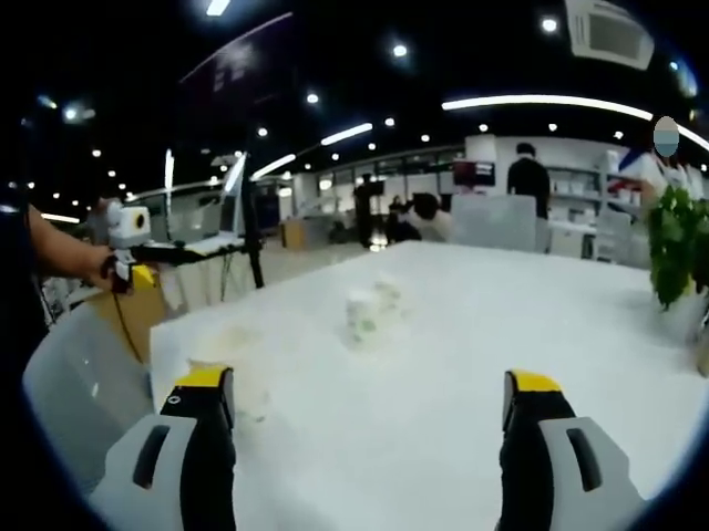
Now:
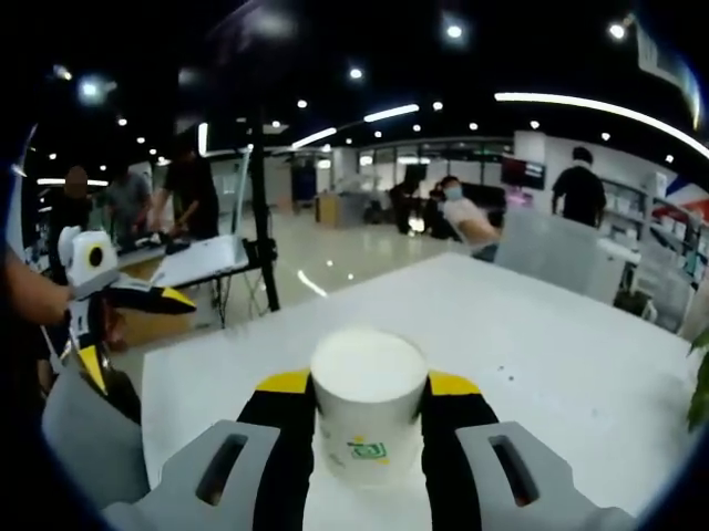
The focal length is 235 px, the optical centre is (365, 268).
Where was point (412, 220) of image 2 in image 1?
[375, 237]
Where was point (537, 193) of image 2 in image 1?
[490, 189]
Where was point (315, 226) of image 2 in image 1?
[282, 250]
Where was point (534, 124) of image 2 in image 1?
[483, 127]
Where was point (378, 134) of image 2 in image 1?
[335, 156]
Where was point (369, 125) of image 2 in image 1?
[326, 148]
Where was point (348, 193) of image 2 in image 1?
[311, 216]
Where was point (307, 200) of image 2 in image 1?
[272, 228]
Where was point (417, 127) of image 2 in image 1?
[372, 146]
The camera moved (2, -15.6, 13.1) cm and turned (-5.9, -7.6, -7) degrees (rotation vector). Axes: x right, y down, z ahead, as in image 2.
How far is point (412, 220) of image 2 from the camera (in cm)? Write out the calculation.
Match in image 1: (375, 237)
Lens distortion: small
With the camera's turn undone = (375, 237) rotated by (5.9, 7.6, 7) degrees = (412, 215)
Parallax in y = 215 - 220 = -5 px, too small to triangulate
Depth by eye ≈ 497.6 cm
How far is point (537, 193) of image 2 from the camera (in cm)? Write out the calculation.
Match in image 1: (490, 189)
Lens distortion: too large to triangulate
Depth by eye ≈ 220.7 cm
